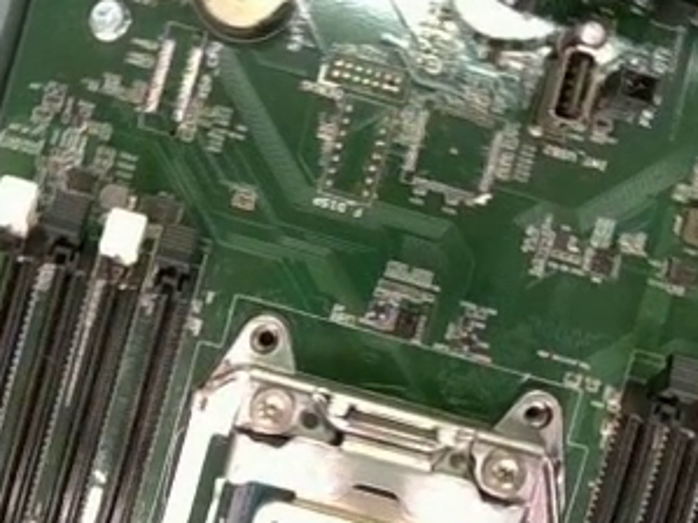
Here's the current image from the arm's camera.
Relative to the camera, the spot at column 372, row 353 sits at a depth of 18.3 centimetres.
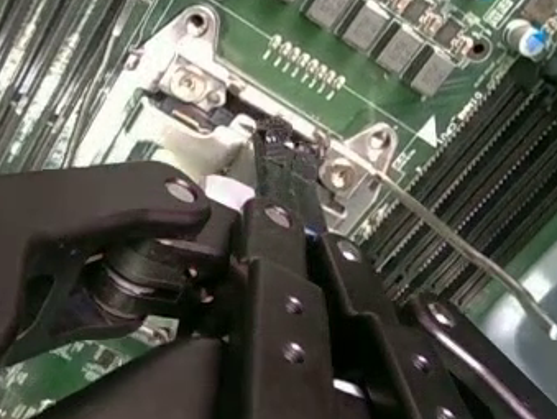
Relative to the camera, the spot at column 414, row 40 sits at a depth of 15.5 centimetres.
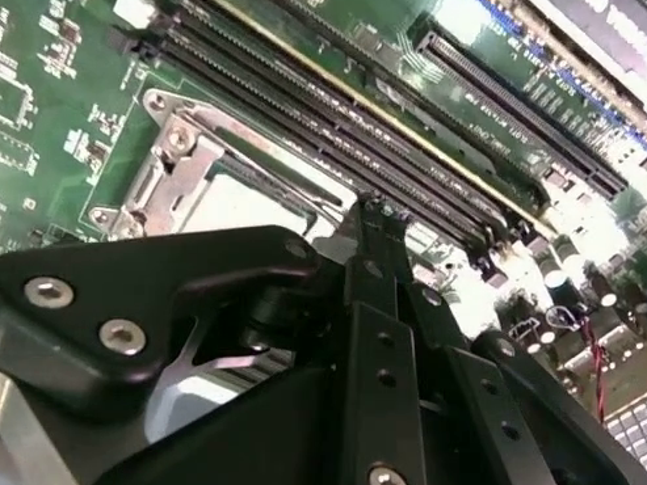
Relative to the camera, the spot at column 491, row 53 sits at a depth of 16.3 centimetres.
